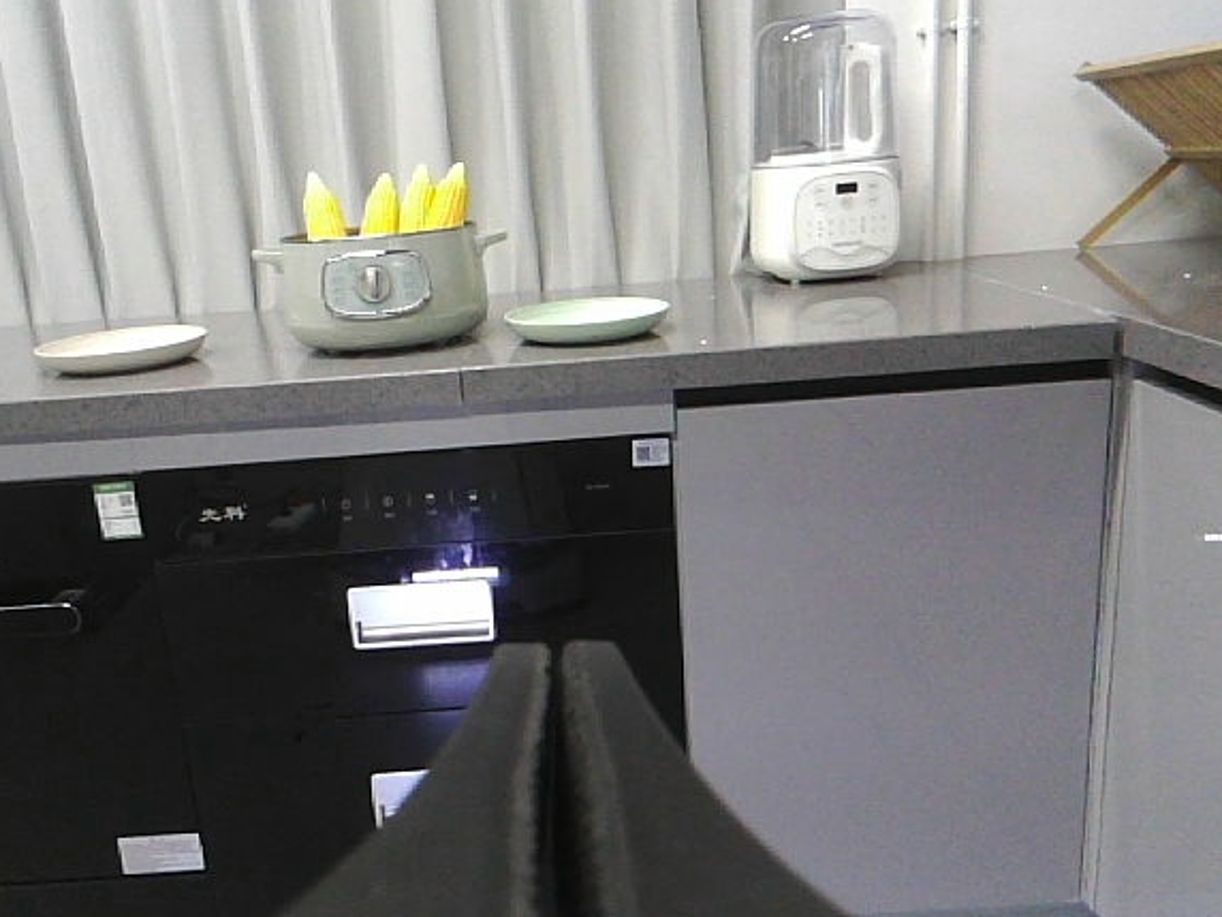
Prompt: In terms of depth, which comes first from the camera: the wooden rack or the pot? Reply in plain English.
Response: Between the pot and the wooden rack, the nearer to the camera turns out to be the pot.

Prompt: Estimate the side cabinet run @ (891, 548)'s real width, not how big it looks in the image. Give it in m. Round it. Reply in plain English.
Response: The side cabinet run @ (891, 548) is roughly 0.5 m across.

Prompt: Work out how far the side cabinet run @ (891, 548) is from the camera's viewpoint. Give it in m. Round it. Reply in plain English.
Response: The distance between the lens and the side cabinet run @ (891, 548) is 1.2 m.

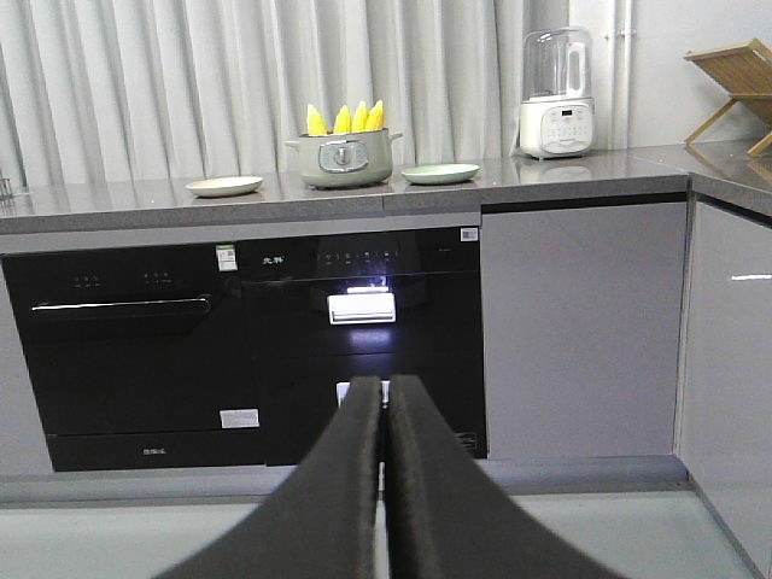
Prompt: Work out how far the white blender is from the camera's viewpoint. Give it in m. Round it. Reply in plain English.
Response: The distance between the lens and the white blender is 1.7 m.

